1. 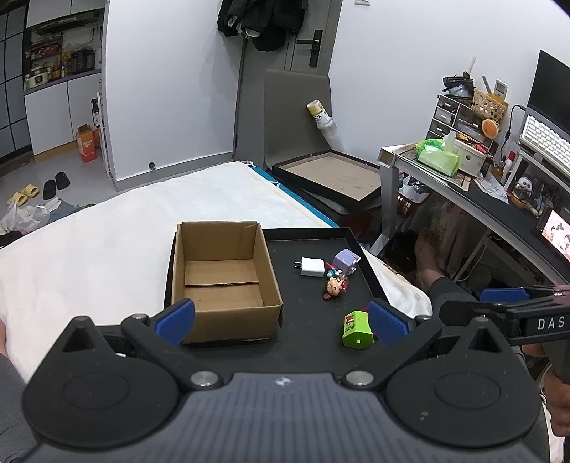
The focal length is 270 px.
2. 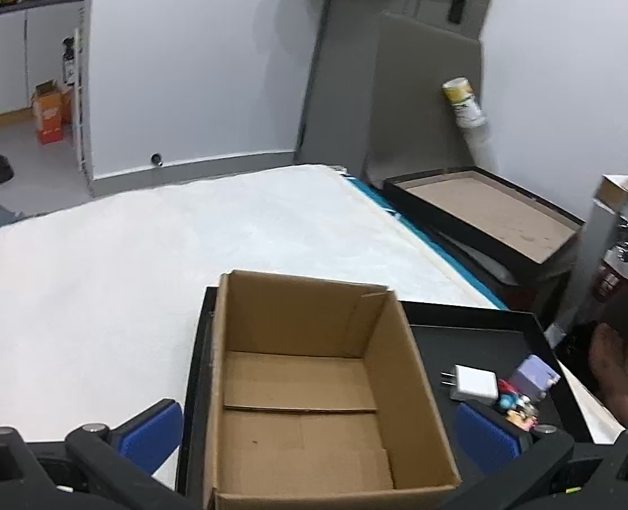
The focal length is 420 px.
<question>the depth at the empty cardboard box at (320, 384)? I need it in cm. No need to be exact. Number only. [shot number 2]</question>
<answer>37</answer>
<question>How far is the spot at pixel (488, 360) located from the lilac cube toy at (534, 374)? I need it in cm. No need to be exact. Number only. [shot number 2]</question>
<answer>7</answer>
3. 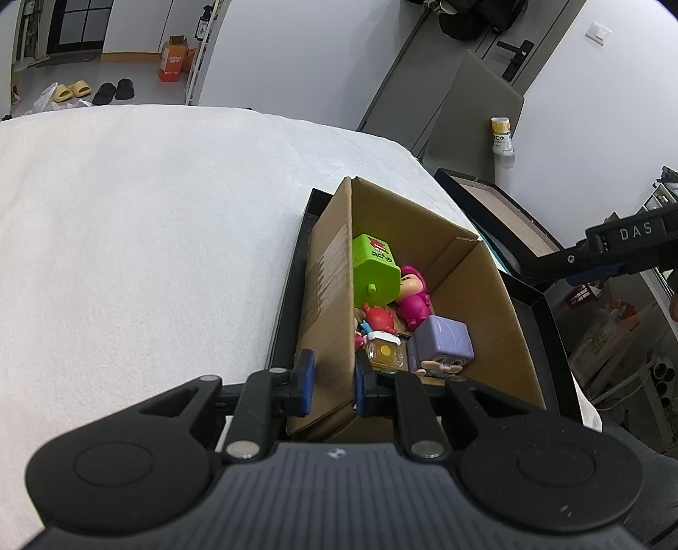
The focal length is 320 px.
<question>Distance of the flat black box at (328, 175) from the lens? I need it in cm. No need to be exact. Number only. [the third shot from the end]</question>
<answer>97</answer>
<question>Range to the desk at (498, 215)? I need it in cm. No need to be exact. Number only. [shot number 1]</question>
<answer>42</answer>
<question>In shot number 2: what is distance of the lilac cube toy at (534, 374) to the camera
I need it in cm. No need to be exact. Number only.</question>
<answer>39</answer>
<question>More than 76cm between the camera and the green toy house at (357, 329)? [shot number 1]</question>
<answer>no</answer>
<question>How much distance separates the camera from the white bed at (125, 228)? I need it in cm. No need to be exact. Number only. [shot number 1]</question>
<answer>58</answer>
